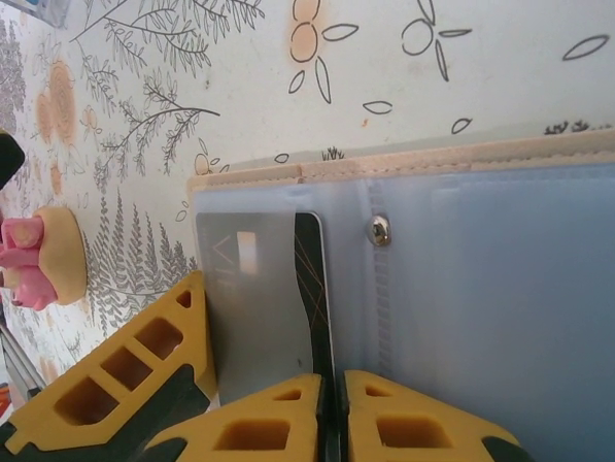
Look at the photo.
The dark card at (314, 297) sits 2 centimetres from the gripper's fingertips.
